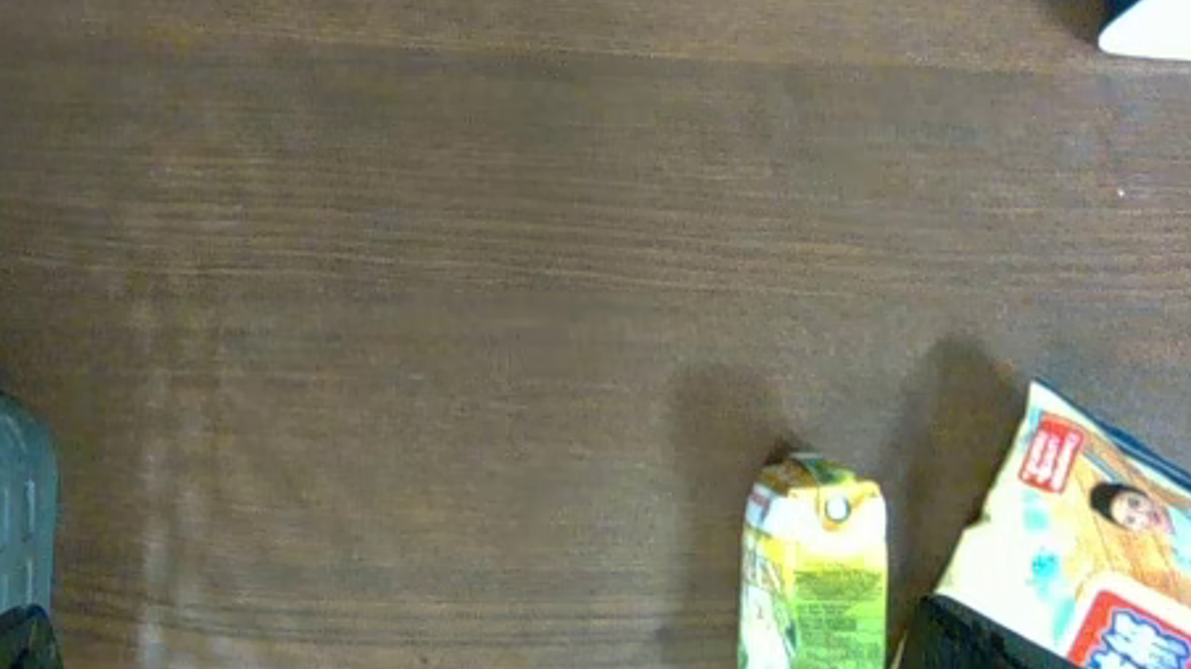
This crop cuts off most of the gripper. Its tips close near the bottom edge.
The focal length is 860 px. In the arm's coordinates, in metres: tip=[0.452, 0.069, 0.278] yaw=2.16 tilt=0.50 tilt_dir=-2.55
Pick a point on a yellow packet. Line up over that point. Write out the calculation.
Yellow packet: pixel (815, 546)
Going straight down, the gripper lands at: (486, 452)
Gap right in the picture ≈ 0.129 m
Gap up in the picture ≈ -0.031 m
Picture right, in the arm's axes = (cos(yaw), sin(yaw)) = (cos(2.16), sin(2.16)) = (-0.556, 0.831)
Picture up, in the arm's axes = (-sin(yaw), cos(yaw)) = (-0.831, -0.556)
Move = gap right * picture right + gap up * picture up = 0.129 * (-0.556, 0.831) + (-0.031) * (-0.831, -0.556) = (-0.046, 0.124) m
Target = tip + move = (0.452, 0.069) + (-0.046, 0.124) = (0.406, 0.193) m
Distance to move = sqrt((-0.046)^2 + 0.124^2) = 0.132 m
Lined up before moving (within 0.02 m)? 0.132 >= 0.02, so no
